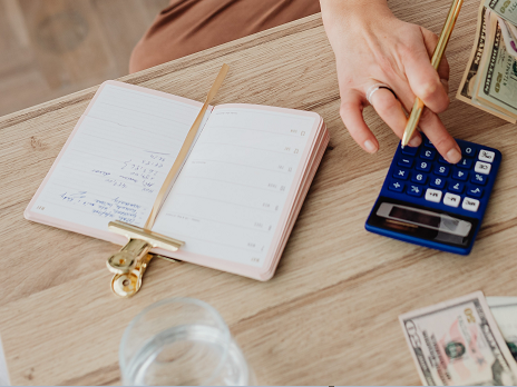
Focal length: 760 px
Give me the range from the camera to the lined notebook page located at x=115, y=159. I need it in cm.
Depth: 62.9 centimetres.
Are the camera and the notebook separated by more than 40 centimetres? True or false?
true
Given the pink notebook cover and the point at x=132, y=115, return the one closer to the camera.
The pink notebook cover is the nearer one.
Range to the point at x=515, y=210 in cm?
That's 59.3 centimetres.
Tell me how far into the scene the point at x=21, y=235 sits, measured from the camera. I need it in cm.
The point at x=21, y=235 sits about 59.7 centimetres away.
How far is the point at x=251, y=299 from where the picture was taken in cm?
About 55.9 centimetres.
